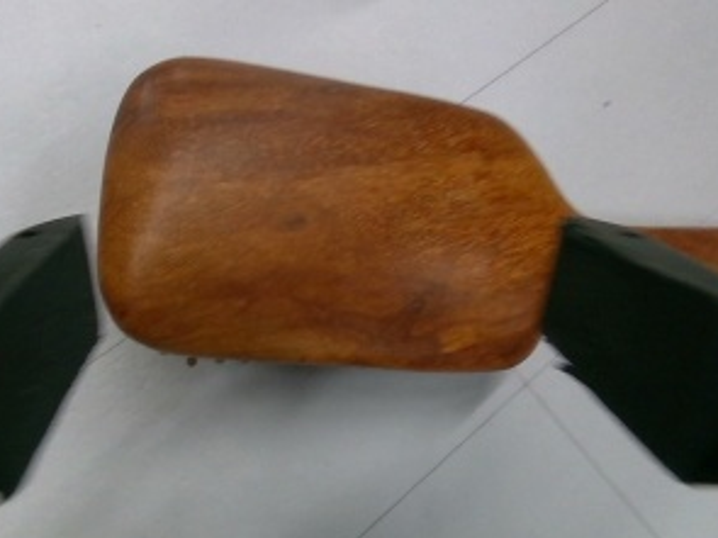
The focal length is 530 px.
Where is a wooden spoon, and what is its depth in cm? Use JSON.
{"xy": [334, 213], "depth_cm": 13.6}
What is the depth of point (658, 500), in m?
0.172
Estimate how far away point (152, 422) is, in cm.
16.5
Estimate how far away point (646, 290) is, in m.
0.072
